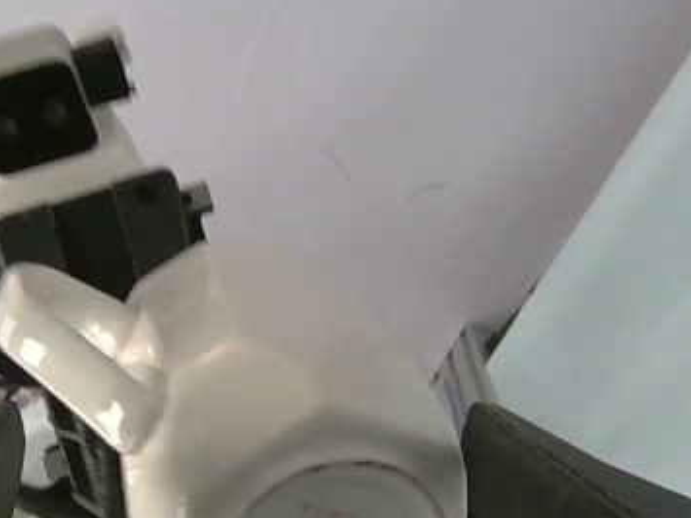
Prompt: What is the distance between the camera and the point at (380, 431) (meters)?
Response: About 0.140 meters

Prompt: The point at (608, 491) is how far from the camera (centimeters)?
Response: About 9.8 centimeters

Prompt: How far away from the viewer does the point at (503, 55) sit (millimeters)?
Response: About 719 millimeters

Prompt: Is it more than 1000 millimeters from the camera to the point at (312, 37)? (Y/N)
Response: N

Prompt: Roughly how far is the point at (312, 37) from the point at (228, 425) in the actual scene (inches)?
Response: About 23.8 inches

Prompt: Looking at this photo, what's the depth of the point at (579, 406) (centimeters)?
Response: About 60.5 centimeters

